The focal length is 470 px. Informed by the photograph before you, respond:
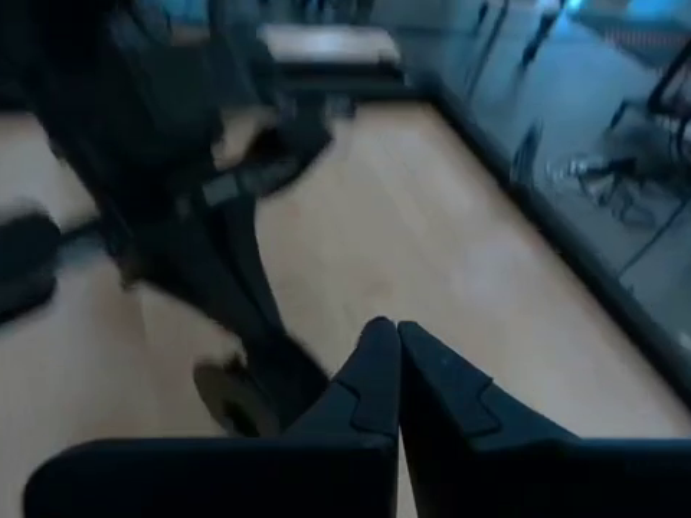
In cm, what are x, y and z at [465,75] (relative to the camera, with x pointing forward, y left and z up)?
(252.8, -65.3, 99.7)

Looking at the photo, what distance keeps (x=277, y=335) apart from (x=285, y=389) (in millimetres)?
27

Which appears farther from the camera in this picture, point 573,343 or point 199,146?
point 573,343

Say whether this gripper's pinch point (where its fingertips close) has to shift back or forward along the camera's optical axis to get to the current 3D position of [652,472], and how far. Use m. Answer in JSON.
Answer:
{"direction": "back", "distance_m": 0.074}

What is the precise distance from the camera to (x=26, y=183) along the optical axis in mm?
349

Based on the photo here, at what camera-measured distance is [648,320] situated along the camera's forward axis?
1.190ft

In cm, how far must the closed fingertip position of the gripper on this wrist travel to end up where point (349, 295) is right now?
23.3

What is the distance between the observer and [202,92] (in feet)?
0.57

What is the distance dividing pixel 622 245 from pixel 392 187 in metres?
1.71

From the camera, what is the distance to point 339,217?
394 mm

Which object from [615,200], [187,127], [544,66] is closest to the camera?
[187,127]

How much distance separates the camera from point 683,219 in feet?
6.61

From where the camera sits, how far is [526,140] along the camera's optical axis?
0.49 meters

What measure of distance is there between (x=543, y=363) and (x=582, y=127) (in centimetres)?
245.8

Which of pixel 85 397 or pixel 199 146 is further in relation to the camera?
pixel 85 397

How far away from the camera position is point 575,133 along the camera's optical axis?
7.722 ft

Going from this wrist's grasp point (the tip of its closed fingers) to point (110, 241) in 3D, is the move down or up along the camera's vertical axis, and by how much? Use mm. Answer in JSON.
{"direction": "up", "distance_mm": 27}

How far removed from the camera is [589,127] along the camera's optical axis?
241.9 centimetres

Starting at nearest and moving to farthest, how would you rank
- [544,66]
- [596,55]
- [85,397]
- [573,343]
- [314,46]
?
[85,397], [573,343], [314,46], [544,66], [596,55]

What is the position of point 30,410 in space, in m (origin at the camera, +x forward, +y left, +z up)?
(0.246, 0.166, -0.080)

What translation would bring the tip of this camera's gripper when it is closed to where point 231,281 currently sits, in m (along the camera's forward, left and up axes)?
(0.105, 0.064, 0.009)

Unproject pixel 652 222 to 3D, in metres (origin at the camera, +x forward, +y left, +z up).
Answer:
(1.948, -1.301, 0.156)

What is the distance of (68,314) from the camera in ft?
0.94

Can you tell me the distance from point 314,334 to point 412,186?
19.6 centimetres

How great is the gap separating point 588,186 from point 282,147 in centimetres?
210.6

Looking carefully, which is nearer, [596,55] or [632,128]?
[632,128]

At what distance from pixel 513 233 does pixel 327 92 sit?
0.778 feet
